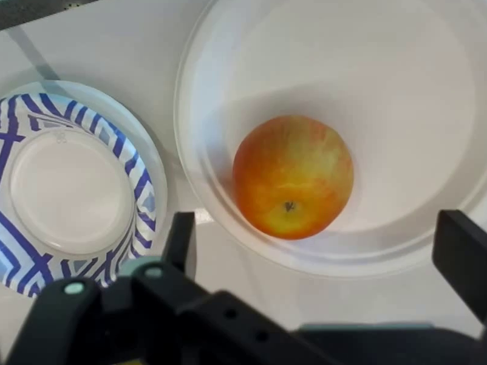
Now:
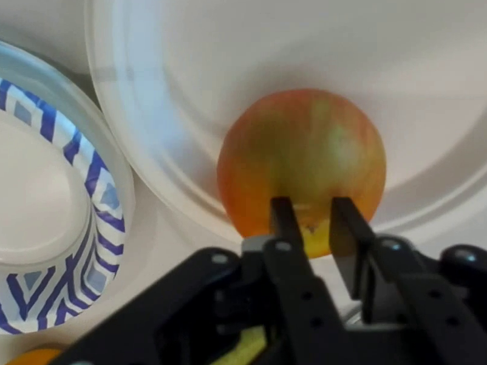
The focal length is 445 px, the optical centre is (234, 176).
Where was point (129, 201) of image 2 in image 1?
[162, 208]
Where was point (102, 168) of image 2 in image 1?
[148, 181]
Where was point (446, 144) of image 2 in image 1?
[400, 202]
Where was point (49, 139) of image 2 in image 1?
[117, 156]
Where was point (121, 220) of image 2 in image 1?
[153, 221]
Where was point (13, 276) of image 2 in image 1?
[65, 261]
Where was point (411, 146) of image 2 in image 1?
[373, 201]
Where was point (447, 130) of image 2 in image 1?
[401, 192]
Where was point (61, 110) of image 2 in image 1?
[129, 137]
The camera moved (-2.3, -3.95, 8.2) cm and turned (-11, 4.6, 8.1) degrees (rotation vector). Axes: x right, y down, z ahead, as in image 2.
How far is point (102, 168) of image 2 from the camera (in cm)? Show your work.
Same point in image 1: (148, 181)
Lens distortion: small
Corrected for the turn = (148, 181) rotated by (11, -4.6, -8.1) degrees = (104, 109)
Parallax in y = 109 − 168 = -59 px
Pixels from centre = 109 − 176 = -67 px
Depth = (focal length × move down − pixels from centre × move ahead) ÷ parallax = (445 × (-3.95) − (-67) × 8.2) ÷ (-59) = (-1757.75 − (-549.4)) ÷ (-59) = -1208.35 ÷ (-59) = 20.5 cm
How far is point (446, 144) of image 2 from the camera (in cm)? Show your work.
Same point in image 1: (400, 202)
Lens distortion: small
Corrected for the turn = (400, 202) rotated by (11, -4.6, -8.1) degrees = (358, 96)
Parallax in x = 358 − 446 = -88 px
Pixels from centre = 358 − 234 = 124 px
Depth = (focal length × move right − pixels from centre × move ahead) ÷ parallax = (445 × (-2.3) − 124 × 8.2) ÷ (-88) = (-1023.5 − 1016.8) ÷ (-88) = -2040.3 ÷ (-88) = 23.2 cm
